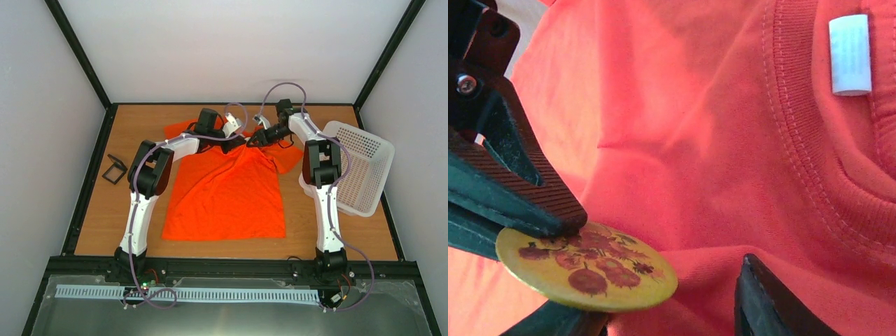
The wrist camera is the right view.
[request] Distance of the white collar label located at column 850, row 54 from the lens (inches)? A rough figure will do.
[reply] That's 4 inches.
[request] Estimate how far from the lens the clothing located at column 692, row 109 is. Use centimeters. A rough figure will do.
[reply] Around 15 centimeters.
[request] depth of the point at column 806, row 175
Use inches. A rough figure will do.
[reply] 4 inches from the camera.
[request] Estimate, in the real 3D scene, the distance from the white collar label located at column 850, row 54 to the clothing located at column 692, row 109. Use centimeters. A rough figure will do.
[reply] ~7 centimeters
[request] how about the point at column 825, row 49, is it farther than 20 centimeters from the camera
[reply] No
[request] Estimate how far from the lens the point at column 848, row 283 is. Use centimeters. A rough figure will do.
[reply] Around 10 centimeters.
